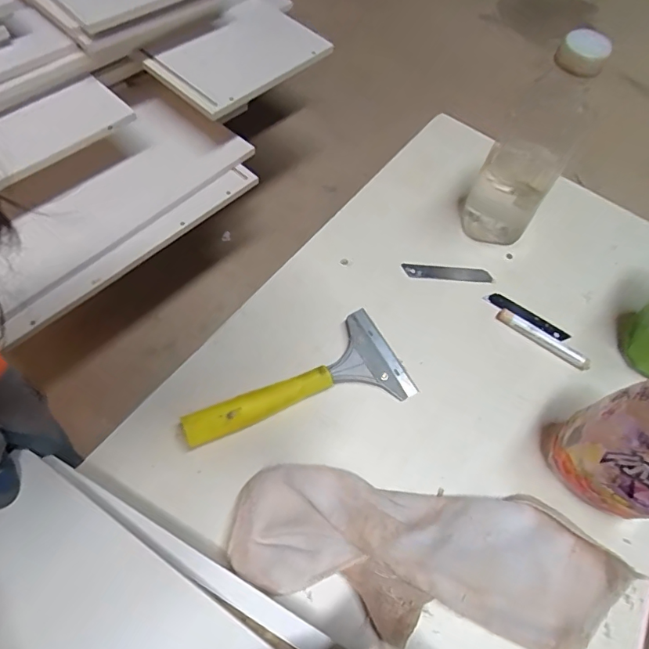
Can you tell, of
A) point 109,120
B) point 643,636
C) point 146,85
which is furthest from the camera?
point 146,85

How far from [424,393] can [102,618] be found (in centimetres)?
31.7

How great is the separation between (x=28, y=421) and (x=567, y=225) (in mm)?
587

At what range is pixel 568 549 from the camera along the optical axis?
398 mm

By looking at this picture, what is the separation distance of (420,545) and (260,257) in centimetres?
122.5

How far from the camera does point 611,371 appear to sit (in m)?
0.491

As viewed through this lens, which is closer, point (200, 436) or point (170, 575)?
point (170, 575)

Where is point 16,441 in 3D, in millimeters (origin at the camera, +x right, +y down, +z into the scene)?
(-230, 88, 362)

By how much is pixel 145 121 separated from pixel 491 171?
2.826 feet

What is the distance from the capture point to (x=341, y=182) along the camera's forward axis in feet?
5.294

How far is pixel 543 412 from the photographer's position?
0.468 m

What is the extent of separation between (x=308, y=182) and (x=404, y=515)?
1.452 m

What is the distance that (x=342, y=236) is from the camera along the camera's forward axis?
562mm

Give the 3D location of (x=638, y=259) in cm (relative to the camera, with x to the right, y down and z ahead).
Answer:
(35.4, -7.3, 54.8)

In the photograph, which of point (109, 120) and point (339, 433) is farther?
point (109, 120)

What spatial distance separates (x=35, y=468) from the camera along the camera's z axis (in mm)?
368

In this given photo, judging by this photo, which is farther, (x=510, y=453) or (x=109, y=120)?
(x=109, y=120)

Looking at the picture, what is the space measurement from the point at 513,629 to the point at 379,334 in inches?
10.57

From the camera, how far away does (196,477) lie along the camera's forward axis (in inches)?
16.67

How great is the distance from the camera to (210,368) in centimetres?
48.1

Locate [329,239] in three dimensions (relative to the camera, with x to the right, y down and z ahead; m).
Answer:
(0.005, -0.097, 0.555)

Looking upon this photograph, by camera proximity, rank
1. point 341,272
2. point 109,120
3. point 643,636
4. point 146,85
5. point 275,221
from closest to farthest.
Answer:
point 643,636
point 341,272
point 109,120
point 146,85
point 275,221

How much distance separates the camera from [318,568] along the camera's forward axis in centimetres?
38.6
